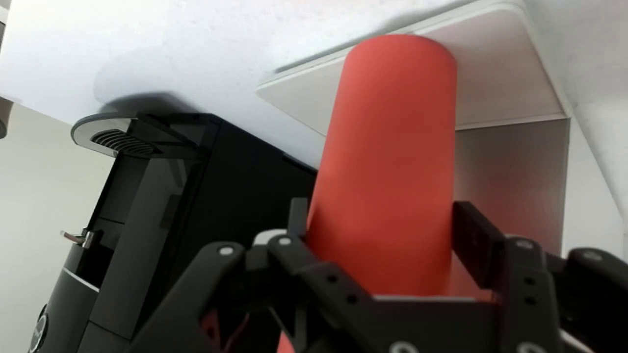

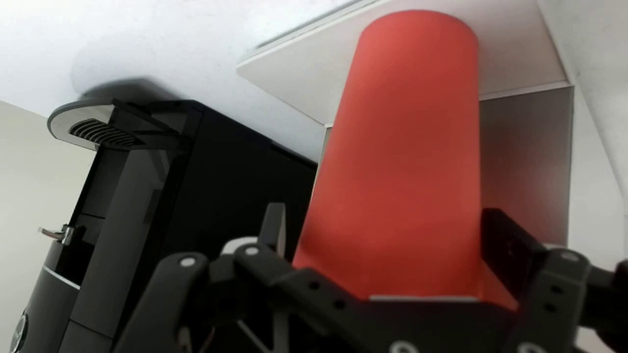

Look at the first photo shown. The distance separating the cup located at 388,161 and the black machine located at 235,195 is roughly 28.7 centimetres.
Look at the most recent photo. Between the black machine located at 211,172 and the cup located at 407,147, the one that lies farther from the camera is the black machine.
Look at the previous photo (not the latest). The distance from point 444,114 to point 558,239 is 9.2 centimetres.
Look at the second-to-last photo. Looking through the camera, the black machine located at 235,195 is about 40.9 centimetres away.
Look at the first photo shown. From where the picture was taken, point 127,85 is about 37.9 centimetres away.
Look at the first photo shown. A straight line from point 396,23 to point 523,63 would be 6.7 centimetres long.
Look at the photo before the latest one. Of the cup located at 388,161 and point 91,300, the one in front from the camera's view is the cup located at 388,161.
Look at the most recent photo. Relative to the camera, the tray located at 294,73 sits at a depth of 23.1 centimetres.
